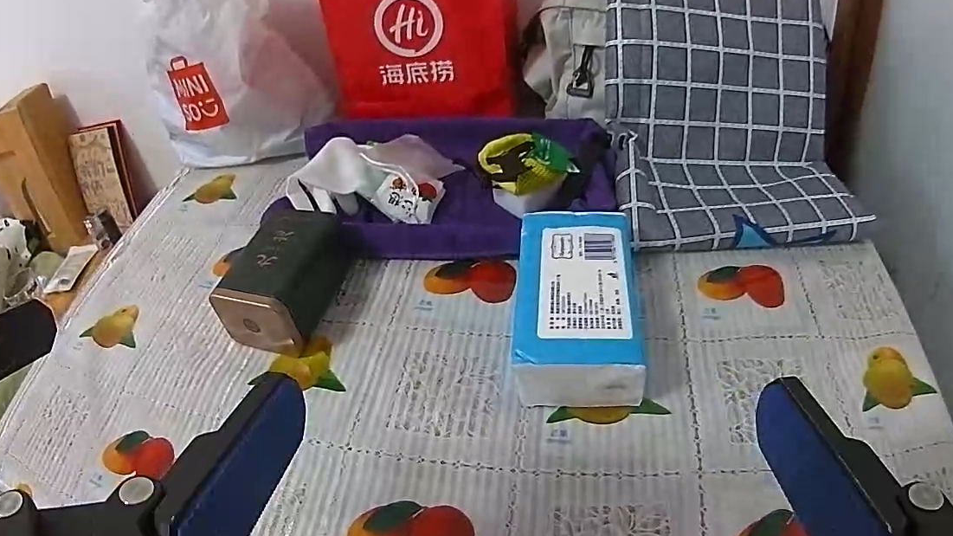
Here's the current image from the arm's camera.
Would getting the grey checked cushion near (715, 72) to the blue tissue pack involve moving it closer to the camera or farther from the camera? closer
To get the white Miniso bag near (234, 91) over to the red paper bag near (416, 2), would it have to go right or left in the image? right
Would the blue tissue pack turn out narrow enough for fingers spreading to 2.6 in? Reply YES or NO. NO
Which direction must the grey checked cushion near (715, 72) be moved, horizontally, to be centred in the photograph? left
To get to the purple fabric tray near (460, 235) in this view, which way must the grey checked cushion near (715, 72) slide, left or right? left
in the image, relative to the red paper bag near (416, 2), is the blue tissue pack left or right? right
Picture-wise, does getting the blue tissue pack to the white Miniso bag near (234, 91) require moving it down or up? up
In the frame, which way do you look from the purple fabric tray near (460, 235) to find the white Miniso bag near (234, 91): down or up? up
